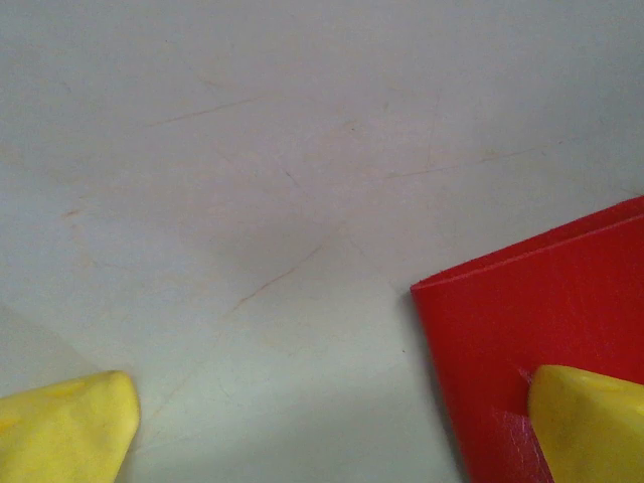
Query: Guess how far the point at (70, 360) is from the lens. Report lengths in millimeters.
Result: 92 millimeters
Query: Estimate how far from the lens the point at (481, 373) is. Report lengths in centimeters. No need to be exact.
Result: 9 centimeters
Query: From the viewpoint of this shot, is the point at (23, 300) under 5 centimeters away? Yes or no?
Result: No
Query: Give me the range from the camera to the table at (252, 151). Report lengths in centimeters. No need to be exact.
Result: 10 centimeters
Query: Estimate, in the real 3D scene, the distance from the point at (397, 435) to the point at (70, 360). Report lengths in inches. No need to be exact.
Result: 3 inches
